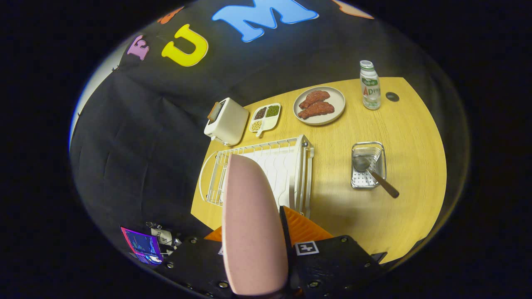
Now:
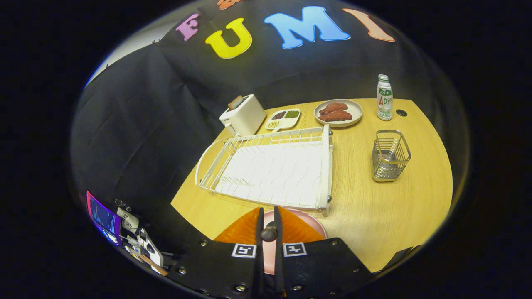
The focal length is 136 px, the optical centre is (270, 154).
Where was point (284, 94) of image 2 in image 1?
[260, 87]
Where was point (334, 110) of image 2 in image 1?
[315, 101]
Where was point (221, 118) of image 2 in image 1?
[205, 132]
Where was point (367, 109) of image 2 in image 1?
[352, 93]
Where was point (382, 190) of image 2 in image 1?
[360, 198]
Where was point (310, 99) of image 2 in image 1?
[290, 88]
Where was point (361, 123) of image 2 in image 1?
[344, 117]
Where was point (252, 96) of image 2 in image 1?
[228, 100]
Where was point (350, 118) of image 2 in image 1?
[332, 111]
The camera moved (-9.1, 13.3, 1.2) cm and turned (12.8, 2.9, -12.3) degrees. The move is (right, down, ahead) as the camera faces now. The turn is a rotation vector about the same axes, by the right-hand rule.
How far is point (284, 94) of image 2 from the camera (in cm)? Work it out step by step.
In image 1: (260, 87)
Lens distortion: too large to triangulate
Depth ~ 70.1 cm
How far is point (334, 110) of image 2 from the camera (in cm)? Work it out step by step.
In image 1: (315, 101)
Lens distortion: too large to triangulate
Depth ~ 51.2 cm
